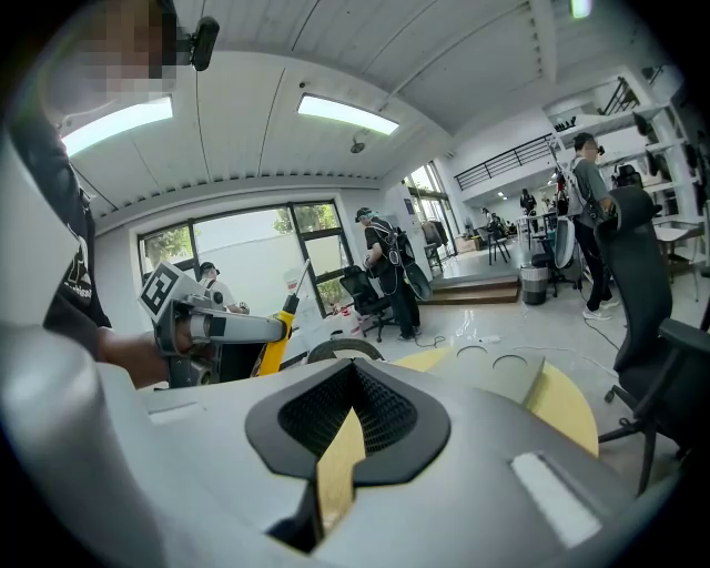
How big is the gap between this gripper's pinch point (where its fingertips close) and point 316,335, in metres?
2.406

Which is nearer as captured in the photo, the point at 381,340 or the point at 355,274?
the point at 381,340

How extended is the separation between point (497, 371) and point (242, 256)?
302.6 cm

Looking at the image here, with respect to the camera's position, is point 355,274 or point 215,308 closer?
point 215,308

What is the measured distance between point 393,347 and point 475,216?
6819mm

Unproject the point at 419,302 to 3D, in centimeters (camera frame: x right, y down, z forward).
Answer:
(124.2, 45.4, 310.1)

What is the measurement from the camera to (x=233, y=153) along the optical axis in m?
1.510

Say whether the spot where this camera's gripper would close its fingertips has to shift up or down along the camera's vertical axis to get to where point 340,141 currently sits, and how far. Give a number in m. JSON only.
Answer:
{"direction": "up", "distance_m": 2.037}

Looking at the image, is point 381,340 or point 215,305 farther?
point 381,340

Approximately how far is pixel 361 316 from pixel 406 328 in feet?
2.623

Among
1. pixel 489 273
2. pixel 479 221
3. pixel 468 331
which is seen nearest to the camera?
pixel 468 331

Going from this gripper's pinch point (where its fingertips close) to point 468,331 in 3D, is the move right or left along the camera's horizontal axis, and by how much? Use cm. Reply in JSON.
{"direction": "right", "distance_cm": 131.8}

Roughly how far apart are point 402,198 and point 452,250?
2.733 meters

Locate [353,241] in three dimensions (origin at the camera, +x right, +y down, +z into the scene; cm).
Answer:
(-4.3, -72.8, 319.3)

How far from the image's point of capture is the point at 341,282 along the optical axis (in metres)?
2.738

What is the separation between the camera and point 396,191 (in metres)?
4.010

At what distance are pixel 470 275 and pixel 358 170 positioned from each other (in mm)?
2975

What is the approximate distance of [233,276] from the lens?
2260mm

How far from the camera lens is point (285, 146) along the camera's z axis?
5.885ft

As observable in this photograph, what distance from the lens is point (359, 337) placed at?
2392 millimetres

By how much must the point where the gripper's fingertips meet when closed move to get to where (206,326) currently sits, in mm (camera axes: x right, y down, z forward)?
(-150, -2, 33)

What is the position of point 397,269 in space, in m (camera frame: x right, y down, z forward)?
(0.486, -0.113, 1.896)

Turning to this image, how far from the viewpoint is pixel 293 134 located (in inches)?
64.11

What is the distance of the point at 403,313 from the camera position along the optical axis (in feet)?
6.460

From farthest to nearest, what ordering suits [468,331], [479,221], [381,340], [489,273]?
1. [479,221]
2. [489,273]
3. [381,340]
4. [468,331]

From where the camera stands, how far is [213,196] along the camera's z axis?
1.860m

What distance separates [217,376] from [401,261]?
1.851m
